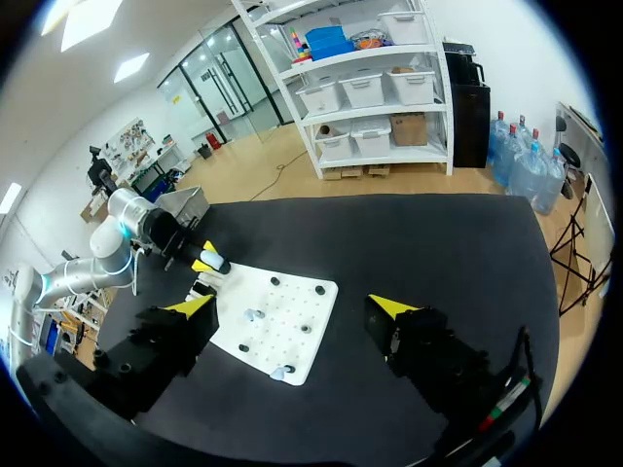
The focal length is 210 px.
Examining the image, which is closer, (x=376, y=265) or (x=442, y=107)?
(x=376, y=265)

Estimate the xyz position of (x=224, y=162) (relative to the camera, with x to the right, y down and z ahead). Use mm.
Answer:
(-1255, -1081, 3195)

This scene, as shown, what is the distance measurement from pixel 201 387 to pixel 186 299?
0.645 ft

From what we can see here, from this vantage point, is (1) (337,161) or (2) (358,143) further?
(1) (337,161)

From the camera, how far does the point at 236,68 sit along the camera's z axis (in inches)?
103.32

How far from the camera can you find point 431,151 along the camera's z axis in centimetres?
129.2

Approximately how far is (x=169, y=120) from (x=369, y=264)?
4.952 metres

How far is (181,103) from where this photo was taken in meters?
3.334

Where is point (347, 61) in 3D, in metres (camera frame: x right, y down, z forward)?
(0.402, -1.389, 1.278)

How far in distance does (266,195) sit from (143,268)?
60.75 inches

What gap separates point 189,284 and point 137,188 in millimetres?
3639

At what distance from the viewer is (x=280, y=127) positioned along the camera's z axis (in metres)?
3.352

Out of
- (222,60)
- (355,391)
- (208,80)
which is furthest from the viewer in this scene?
(208,80)

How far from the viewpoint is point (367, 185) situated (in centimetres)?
155.1

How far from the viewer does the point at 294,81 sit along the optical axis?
2196 millimetres

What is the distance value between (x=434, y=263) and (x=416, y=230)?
6.8cm

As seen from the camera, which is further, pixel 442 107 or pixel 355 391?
pixel 442 107

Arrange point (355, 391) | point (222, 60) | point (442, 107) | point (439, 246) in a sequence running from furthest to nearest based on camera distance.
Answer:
point (222, 60), point (442, 107), point (439, 246), point (355, 391)

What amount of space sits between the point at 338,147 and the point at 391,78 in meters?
0.728

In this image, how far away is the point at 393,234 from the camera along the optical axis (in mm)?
309

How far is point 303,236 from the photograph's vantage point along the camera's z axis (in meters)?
0.383

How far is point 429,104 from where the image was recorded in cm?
94.8

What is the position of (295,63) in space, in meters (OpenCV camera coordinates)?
(-0.025, -1.159, 1.120)
